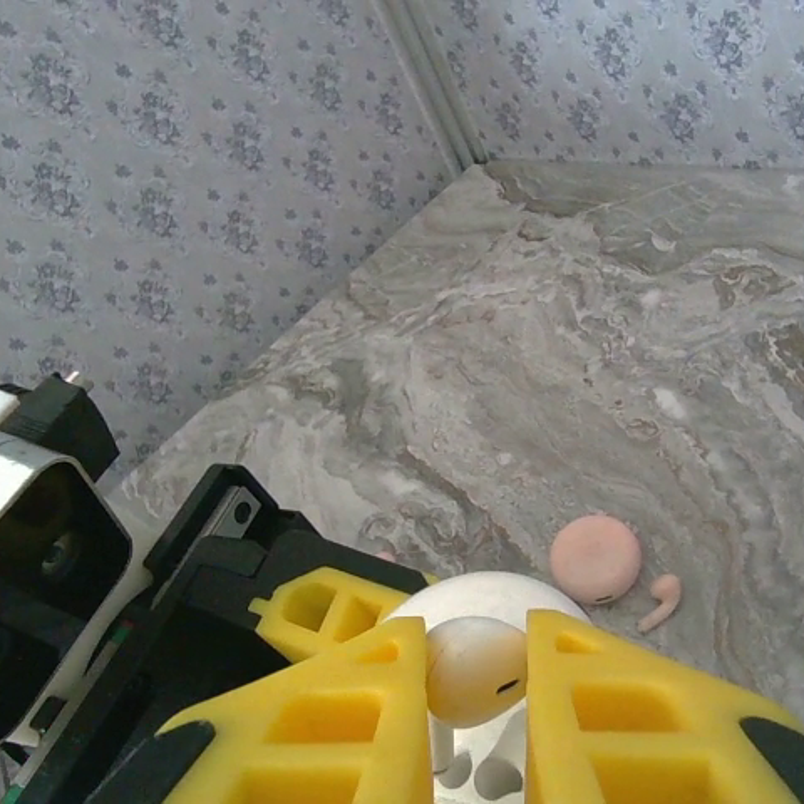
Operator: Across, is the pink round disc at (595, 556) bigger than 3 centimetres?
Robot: Yes
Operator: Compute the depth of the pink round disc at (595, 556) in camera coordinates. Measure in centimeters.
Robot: Approx. 34.3 centimetres
